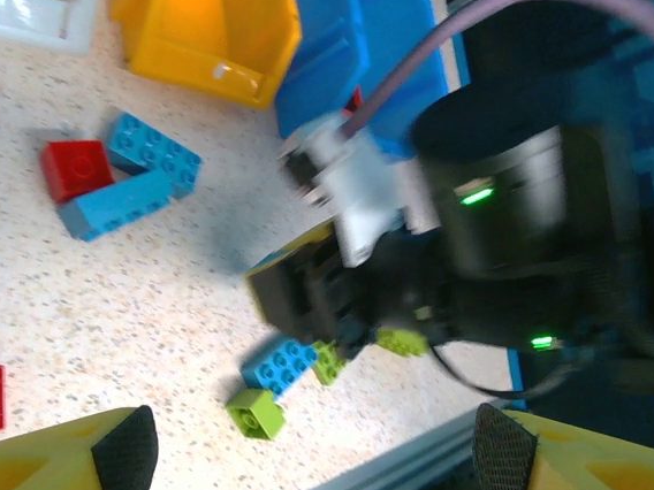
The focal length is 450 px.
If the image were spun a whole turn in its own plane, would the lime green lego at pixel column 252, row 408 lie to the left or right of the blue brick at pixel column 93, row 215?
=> right
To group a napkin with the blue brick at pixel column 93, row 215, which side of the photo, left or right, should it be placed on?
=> left
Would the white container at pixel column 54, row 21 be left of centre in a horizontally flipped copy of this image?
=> no
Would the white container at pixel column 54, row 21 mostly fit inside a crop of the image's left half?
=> yes
